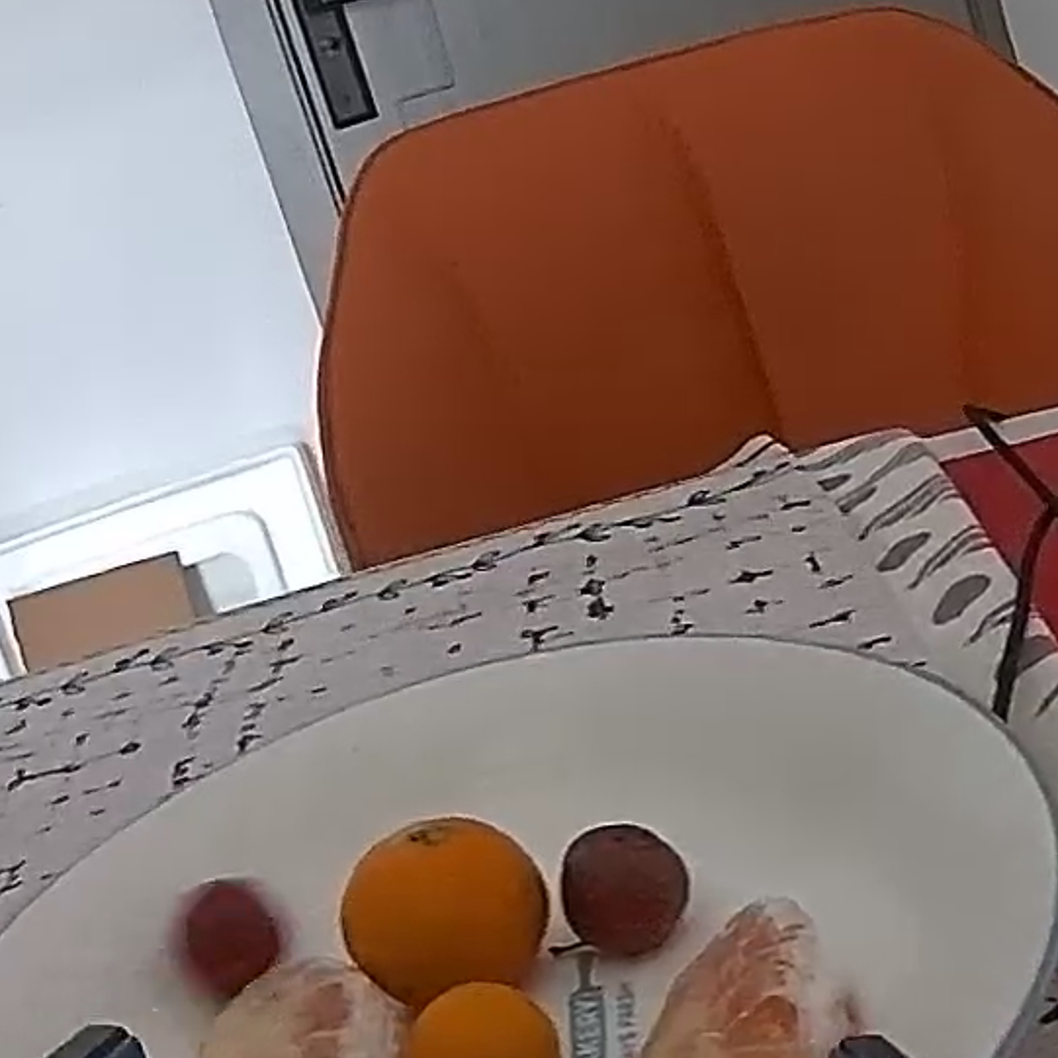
Q1. If the blurred red fruit seen at [235, 931] were turned to face away from the dark red fruit seen at [626, 888], which way would it face in the image, right or left?
A1. Left.

Q2. Suppose an object were set at the exact midpoint of the blurred red fruit seen at [235, 931] and the dark red fruit seen at [626, 888]. Would it show up left of the blurred red fruit seen at [235, 931] in the image?
A2. No.

Q3. Cutting the print down the middle and keeping only the left piece, would you still have most of the white plate seen at [828, 746]?
A3. No.

